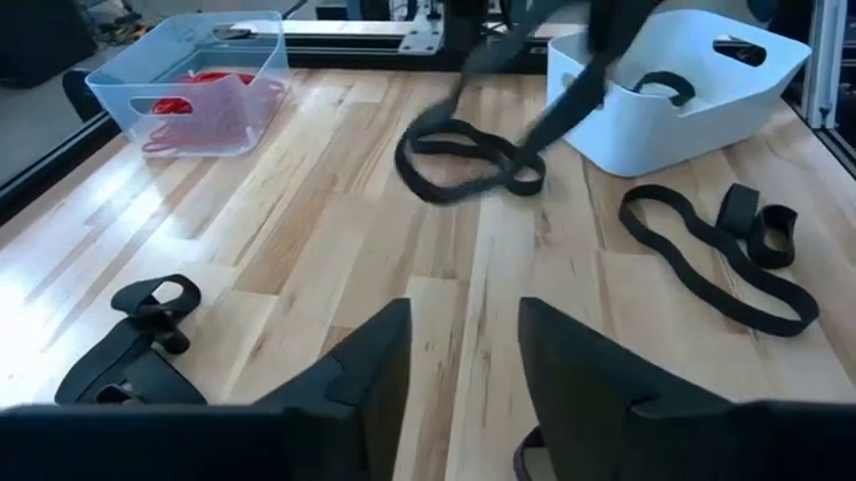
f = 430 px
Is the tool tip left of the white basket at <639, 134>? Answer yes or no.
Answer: Yes
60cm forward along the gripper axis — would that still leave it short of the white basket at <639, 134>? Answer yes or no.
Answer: No
